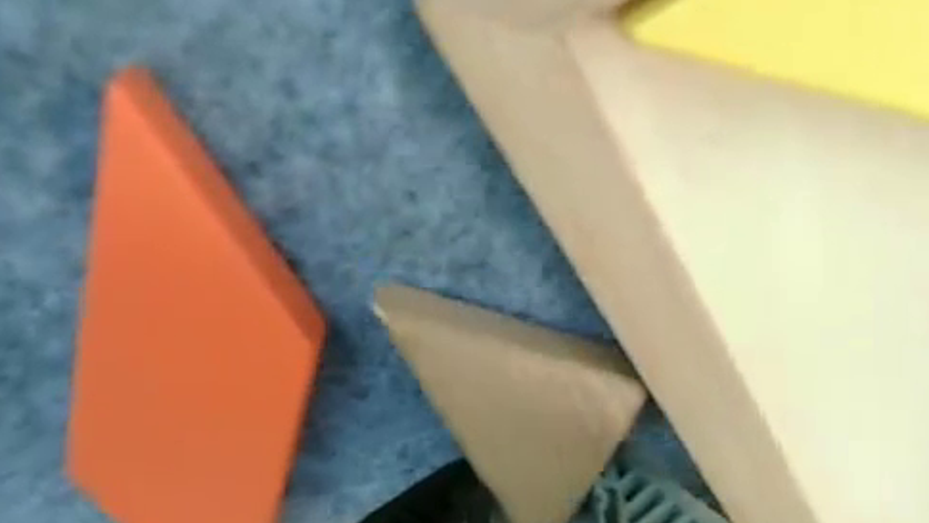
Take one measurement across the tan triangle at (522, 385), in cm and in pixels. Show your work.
True size ≈ 2.0 cm
Opposite edges: (453, 431), (591, 341)
Apparent size = √((591 - 453)² + (431 - 341)²) = 165 px
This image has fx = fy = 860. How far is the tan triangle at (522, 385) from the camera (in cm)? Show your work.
Depth = focal length × true size / apparent size = 860 × 2.0 / 165 = 10.4 cm
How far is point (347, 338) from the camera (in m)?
0.105
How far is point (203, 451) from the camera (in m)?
0.103
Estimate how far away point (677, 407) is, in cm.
10.2
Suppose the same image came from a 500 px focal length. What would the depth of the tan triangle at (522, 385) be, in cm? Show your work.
Depth = focal length × true size / apparent size = 500 × 2.0 / 165 = 6.1 cm
